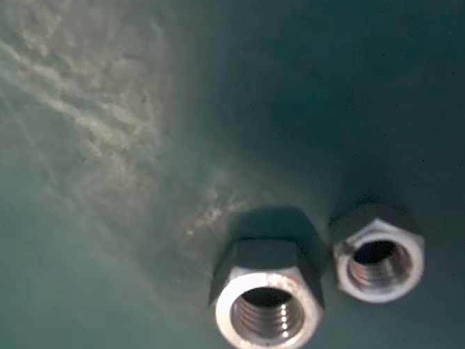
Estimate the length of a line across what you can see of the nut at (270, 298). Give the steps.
Actual size ≈ 2.4 cm
Opposite edges: (212, 298), (322, 298)
Apparent size = 322 - 212 = 110 px
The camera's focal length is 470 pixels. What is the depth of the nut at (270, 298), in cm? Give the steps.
Depth = focal length × actual size / apparent size = 470 × 2.4 / 110 = 10.3 cm
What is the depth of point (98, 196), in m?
0.109
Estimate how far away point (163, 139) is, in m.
0.101
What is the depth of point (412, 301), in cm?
11.3
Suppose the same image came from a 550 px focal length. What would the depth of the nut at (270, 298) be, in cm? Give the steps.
Depth = focal length × actual size / apparent size = 550 × 2.4 / 110 = 12.0 cm
